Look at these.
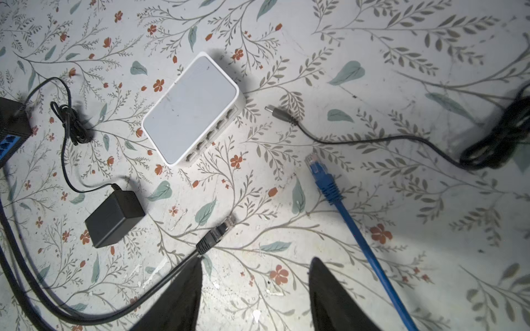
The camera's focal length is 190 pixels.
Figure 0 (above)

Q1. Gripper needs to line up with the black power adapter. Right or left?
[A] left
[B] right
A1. [A]

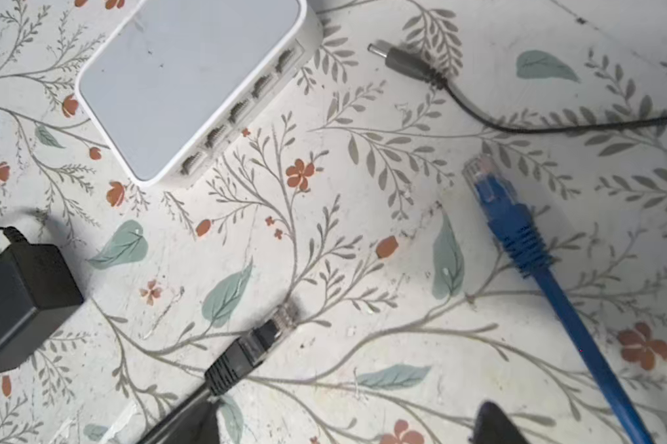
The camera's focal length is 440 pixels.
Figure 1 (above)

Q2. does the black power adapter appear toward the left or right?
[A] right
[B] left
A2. [B]

